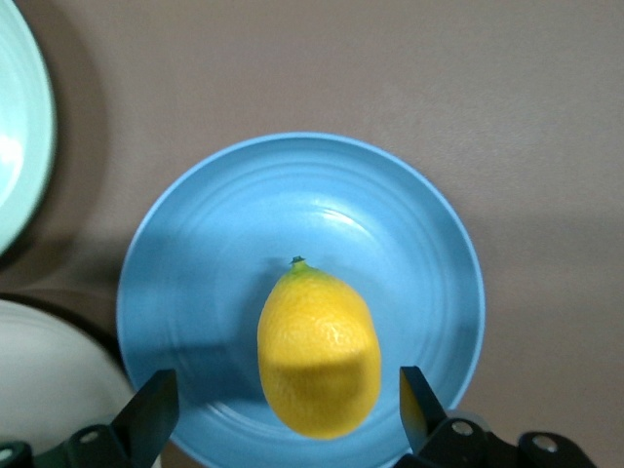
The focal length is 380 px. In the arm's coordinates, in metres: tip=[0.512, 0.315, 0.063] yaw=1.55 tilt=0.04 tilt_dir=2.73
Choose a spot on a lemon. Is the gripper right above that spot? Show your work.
Lemon: pixel (319, 355)
Going straight down, the gripper lands at: (289, 368)
Offset right in the image ≈ 0.013 m
Offset up in the image ≈ 0.006 m
Image right, in the arm's axes = (cos(yaw), sin(yaw)) = (cos(1.55), sin(1.55)) = (0.021, 1.000)
Image up, in the arm's axes = (-sin(yaw), cos(yaw)) = (-1.000, 0.021)
Move = offset right × image right + offset up × image up = 0.013 × (0.021, 1.000) + 0.006 × (-1.000, 0.021) = (-0.006, 0.013) m
Target = tip + move = (0.512, 0.315) + (-0.006, 0.013) = (0.506, 0.328) m
Length of the move = √((-0.006)² + 0.013²) = 0.014 m
Lined up (within 0.02 m)? 0.014 < 0.02, so yes
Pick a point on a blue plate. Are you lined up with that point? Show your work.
Blue plate: pixel (332, 200)
Going straight down, the gripper lands at: (289, 368)
Offset right in the image ≈ 0.023 m
Offset up in the image ≈ 0.076 m
Image right, in the arm's axes = (cos(yaw), sin(yaw)) = (cos(1.55), sin(1.55)) = (0.021, 1.000)
Image up, in the arm's axes = (-sin(yaw), cos(yaw)) = (-1.000, 0.021)
Move = offset right × image right + offset up × image up = 0.023 × (0.021, 1.000) + 0.076 × (-1.000, 0.021) = (-0.076, 0.025) m
Target = tip + move = (0.512, 0.315) + (-0.076, 0.025) = (0.436, 0.340) m
Length of the move = √((-0.076)² + 0.025²) = 0.080 m
Lined up (within 0.02 m)? 0.080 ≥ 0.02, so no
